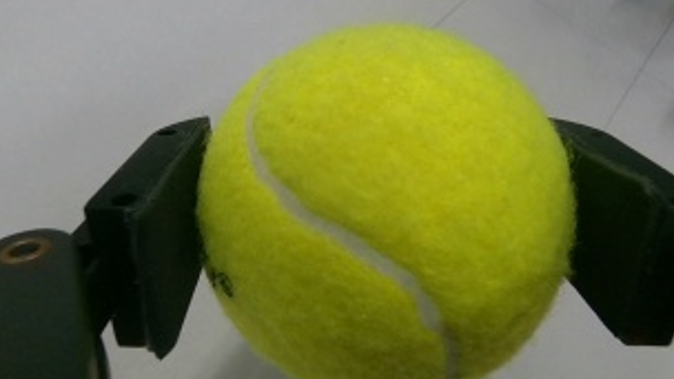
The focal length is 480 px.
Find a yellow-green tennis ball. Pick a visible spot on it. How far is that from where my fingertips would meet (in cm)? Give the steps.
Where the fingertips would meet: at (364, 172), depth ≈ 10.8 cm
Yellow-green tennis ball: at (386, 209), depth ≈ 5.4 cm
Forward = object depth − fingertip depth = 5.4 − 10.8 = -5.4 cm
Right of the fingertips ≈ 0.0 cm
Down from the fingertips ≈ 0.7 cm
Total distance = √(forward² + right² + down²) = √((-5.4)² + 0.0² + 0.7²) = 5.4 cm
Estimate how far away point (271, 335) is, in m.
0.063
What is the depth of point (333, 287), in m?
0.057
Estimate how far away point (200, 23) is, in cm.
20.4
